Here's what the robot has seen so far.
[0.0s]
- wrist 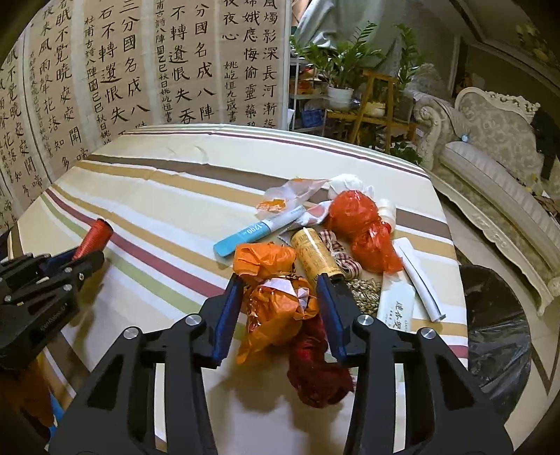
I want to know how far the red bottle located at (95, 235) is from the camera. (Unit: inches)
about 5.5 in

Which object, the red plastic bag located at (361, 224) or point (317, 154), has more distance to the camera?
point (317, 154)

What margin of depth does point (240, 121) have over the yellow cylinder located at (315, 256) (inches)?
about 31.4 in

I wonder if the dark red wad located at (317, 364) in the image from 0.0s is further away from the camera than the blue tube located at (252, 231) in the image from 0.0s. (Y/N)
N

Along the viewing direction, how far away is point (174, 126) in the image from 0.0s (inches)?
about 18.1 in

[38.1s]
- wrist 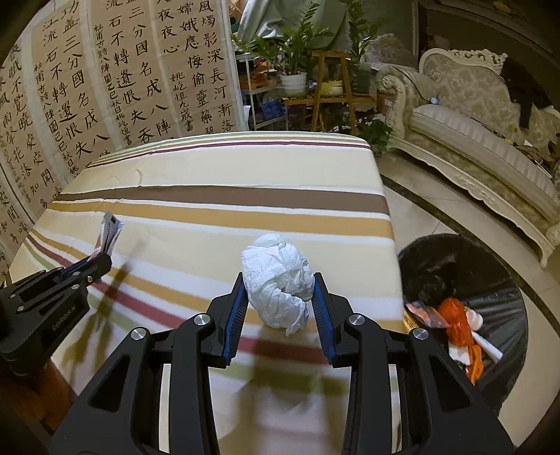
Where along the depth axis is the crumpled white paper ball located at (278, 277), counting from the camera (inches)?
about 3.9 in

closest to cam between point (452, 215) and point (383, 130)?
point (452, 215)

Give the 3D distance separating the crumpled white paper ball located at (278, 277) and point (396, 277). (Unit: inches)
about 4.2 in

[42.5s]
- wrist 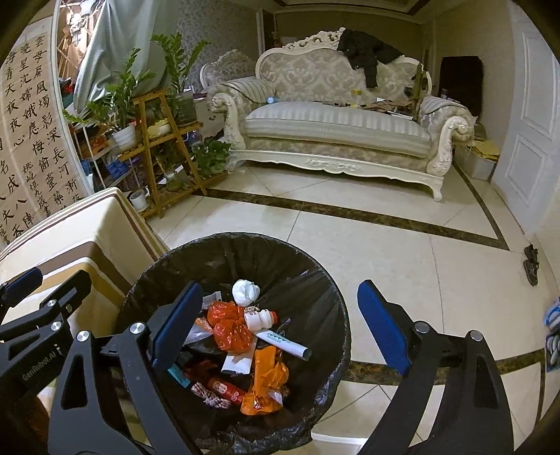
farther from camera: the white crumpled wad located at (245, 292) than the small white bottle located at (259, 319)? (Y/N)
Y

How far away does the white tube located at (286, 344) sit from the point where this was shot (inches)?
about 8.2 in

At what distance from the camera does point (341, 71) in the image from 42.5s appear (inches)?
about 56.6 in

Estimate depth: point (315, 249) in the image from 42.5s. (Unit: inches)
about 40.0 in

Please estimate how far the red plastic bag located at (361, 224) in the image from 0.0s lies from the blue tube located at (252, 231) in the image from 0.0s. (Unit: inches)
about 3.7 in

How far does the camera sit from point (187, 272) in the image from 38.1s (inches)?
about 6.8 in

